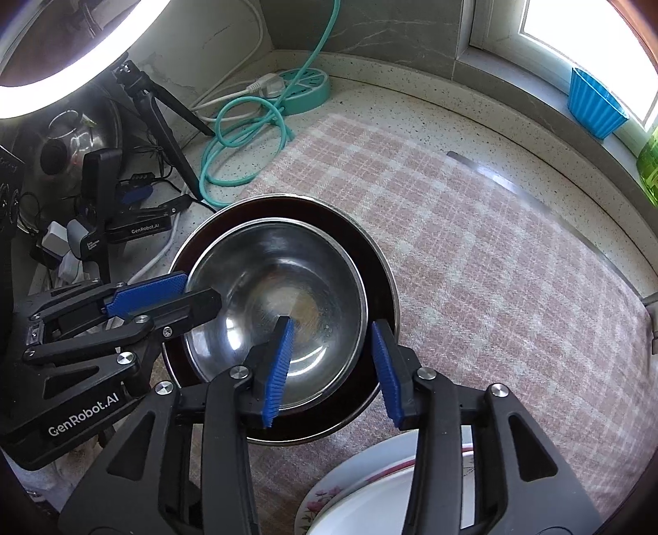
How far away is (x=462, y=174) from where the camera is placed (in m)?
0.227

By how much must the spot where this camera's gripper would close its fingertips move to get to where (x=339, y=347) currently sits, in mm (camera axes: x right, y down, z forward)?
(4, 11, 4)

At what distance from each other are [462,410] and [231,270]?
149mm

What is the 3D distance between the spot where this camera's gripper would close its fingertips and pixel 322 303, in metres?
0.024

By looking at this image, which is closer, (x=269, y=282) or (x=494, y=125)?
(x=269, y=282)

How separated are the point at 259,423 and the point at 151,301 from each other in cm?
10.7

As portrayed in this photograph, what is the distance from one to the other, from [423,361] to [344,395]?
0.085 metres

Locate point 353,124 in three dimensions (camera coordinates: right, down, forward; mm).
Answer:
(27, -159, 268)

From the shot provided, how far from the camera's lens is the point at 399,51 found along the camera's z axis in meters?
0.277

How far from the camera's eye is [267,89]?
303 mm

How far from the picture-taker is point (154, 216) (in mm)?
227

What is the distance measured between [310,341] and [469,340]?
12.2cm

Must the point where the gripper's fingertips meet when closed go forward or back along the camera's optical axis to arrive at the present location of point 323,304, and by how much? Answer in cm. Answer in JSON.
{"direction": "forward", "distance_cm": 2.0}

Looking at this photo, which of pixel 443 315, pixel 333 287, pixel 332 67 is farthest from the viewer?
pixel 332 67

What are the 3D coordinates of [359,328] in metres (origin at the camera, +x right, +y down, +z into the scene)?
(0.014, 0.033, 0.120)

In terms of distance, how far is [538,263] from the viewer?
0.593 feet

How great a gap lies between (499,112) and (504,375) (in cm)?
33.4

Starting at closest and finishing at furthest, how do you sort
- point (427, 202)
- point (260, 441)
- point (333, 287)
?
point (260, 441)
point (333, 287)
point (427, 202)

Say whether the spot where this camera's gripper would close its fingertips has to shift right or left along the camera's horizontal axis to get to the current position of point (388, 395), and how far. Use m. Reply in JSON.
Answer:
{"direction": "right", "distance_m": 0.019}

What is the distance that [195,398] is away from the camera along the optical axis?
0.065 metres

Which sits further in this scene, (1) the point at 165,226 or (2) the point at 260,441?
(1) the point at 165,226

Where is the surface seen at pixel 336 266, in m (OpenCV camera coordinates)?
(0.004, 0.004, 0.139)

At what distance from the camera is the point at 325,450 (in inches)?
6.04

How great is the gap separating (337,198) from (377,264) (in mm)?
120

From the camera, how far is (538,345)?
0.154 meters

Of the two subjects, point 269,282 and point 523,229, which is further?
point 523,229

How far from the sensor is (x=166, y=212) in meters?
0.237
